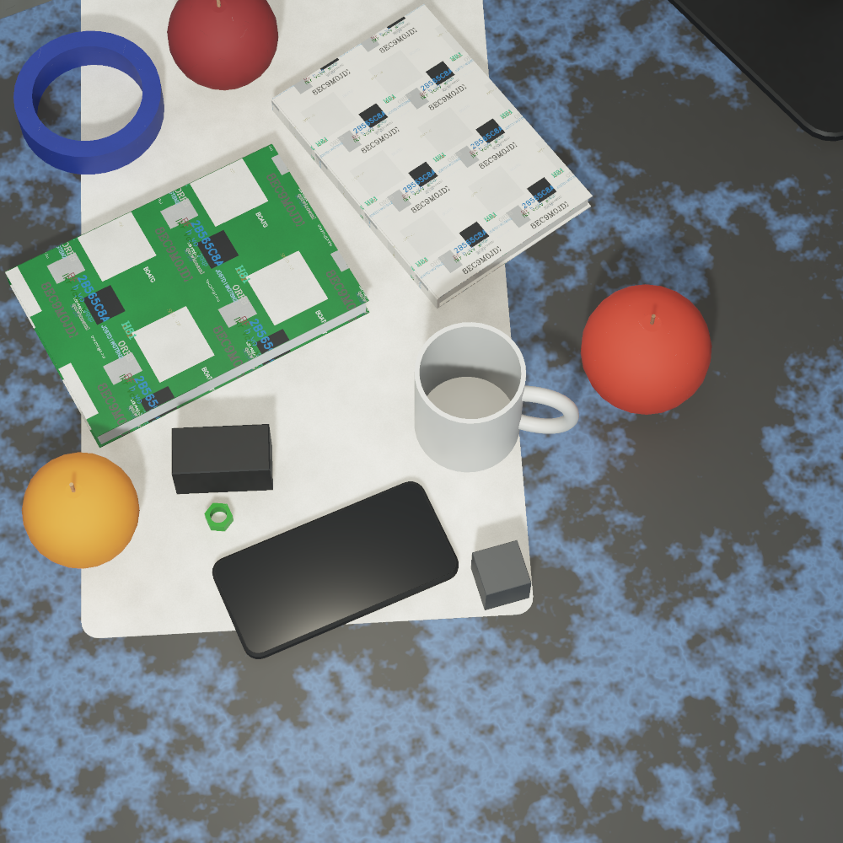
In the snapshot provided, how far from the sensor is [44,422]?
1475 millimetres

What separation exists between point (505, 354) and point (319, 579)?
0.607 feet

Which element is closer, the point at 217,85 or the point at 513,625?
the point at 513,625

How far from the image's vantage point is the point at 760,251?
60.17 inches

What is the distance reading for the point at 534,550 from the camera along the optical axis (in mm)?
1441

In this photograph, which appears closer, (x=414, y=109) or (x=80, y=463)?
(x=80, y=463)

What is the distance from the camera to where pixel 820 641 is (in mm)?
1418

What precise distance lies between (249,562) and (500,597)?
16.1 centimetres

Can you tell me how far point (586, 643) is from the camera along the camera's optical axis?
55.77 inches

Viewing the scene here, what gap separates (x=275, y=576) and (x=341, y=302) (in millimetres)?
193

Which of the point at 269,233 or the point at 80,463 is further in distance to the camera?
the point at 269,233

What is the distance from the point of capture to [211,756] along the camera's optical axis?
4.548 feet

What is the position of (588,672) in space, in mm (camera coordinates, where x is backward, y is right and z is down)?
(-1409, 105, 157)

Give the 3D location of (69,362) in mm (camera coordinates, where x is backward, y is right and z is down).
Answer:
(-1472, -230, -39)

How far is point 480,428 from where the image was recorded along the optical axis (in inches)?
55.03

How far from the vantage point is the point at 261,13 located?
1531mm

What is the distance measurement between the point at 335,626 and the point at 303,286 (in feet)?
0.77
